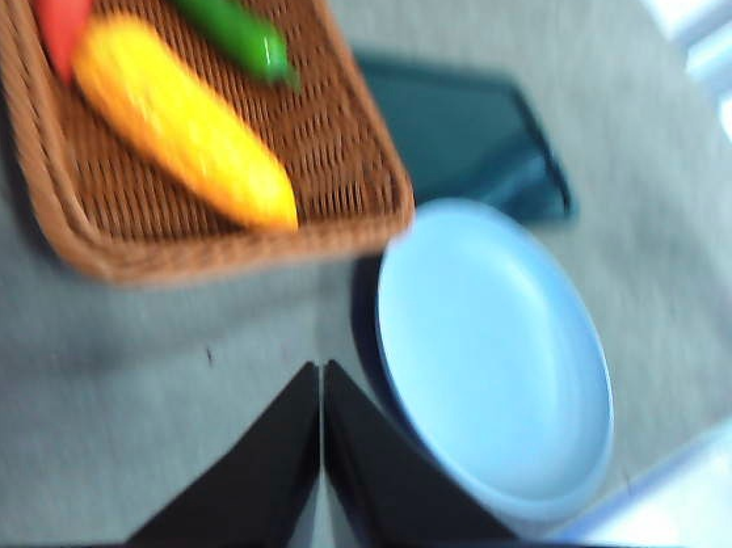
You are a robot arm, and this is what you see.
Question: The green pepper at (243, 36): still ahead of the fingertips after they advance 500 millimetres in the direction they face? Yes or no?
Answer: No

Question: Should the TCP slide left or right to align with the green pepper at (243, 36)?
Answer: From what I can see, left.

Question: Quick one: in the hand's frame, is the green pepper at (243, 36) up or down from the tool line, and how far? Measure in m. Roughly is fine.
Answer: It's 0.06 metres up in the gripper's frame.

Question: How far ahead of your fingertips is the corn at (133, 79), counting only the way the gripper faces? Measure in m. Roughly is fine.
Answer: Roughly 0.19 metres.

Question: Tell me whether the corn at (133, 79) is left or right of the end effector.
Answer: Should be left.

